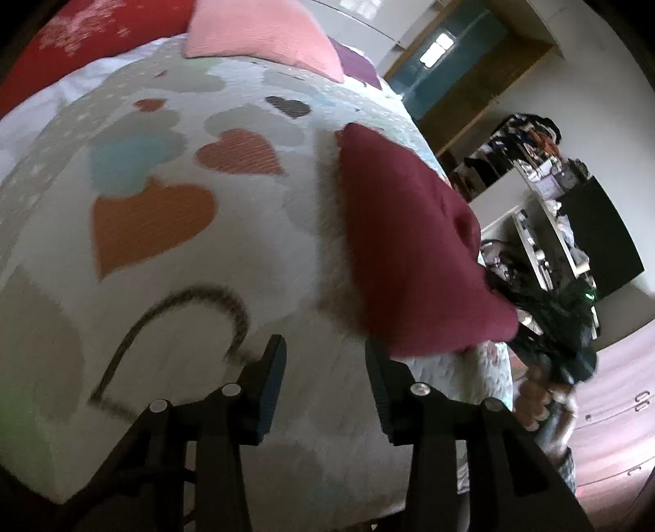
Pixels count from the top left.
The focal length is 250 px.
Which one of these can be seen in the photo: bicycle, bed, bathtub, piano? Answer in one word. Bed
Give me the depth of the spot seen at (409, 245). 18.3 centimetres
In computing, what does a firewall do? Filters network traffic
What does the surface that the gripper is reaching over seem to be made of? It seems to be made of soft fabric.
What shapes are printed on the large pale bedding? It is printed with heart shapes in several colours.
